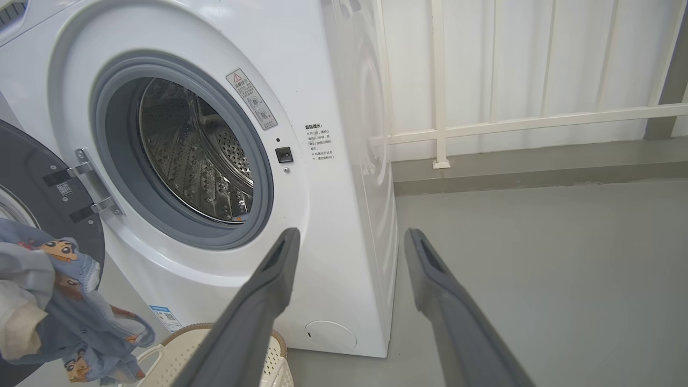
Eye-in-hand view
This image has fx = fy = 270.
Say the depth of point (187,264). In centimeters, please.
52.8 cm
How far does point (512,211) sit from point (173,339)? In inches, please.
39.8 in
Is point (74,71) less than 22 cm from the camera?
no
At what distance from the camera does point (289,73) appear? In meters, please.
0.295 m
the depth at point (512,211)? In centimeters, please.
88.1 cm
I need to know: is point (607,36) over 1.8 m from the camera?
no
